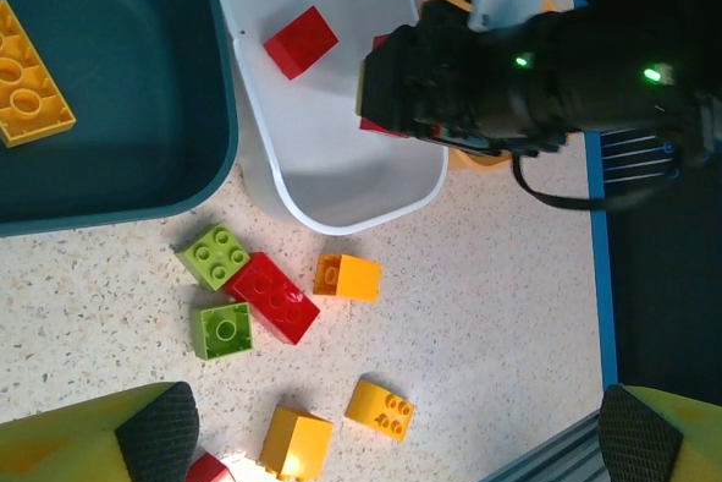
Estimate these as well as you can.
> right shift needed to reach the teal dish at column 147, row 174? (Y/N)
N.
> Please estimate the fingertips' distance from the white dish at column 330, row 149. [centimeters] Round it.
Around 32 centimeters.
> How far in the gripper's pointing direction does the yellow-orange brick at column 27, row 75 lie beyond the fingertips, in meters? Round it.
Around 0.18 meters.
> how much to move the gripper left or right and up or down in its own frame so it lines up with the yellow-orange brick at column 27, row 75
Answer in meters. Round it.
Left by 0.19 meters, up by 0.04 meters.
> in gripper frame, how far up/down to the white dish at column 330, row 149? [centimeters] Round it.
Down by 4 centimeters.
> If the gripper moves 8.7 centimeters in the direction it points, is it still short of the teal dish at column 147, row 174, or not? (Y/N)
Y.
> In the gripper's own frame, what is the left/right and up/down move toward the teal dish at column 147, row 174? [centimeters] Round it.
Left by 16 centimeters, down by 3 centimeters.
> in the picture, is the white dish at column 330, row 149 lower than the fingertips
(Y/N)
N.
